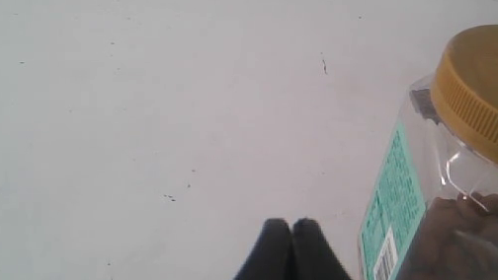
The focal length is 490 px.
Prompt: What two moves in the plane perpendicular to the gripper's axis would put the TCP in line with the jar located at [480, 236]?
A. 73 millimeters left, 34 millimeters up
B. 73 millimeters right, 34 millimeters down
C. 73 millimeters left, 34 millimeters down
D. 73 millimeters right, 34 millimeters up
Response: B

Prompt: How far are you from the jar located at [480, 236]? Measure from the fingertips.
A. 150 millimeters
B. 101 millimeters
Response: B

